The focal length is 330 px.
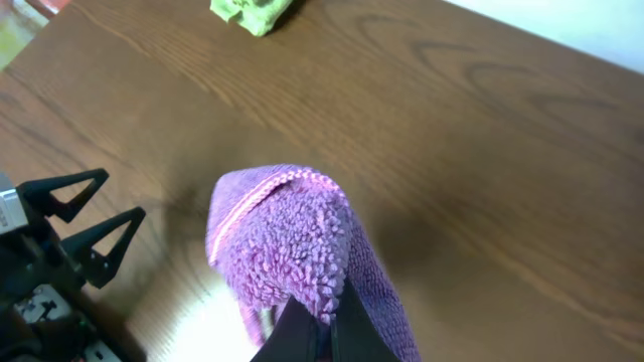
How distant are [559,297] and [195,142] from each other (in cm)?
56.5

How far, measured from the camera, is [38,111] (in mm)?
630

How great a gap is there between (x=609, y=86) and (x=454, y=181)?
0.855ft

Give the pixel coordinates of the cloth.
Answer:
(292, 241)

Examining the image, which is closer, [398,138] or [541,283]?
[541,283]

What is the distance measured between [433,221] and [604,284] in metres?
0.209

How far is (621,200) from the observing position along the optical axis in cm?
41.6

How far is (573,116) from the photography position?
0.457 m

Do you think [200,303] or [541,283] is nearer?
[541,283]

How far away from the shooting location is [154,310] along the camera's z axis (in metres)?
0.476

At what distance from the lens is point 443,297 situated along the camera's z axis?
41.8cm

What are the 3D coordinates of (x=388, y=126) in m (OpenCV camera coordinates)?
(0.107, -0.082, 0.499)

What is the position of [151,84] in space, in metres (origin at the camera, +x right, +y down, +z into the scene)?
(-0.310, -0.175, 0.601)

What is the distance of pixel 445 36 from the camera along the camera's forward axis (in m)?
0.528

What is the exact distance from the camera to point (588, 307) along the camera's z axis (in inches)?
15.28

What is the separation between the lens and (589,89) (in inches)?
18.26

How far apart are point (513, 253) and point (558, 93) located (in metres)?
0.248

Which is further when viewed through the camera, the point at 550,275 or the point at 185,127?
the point at 185,127
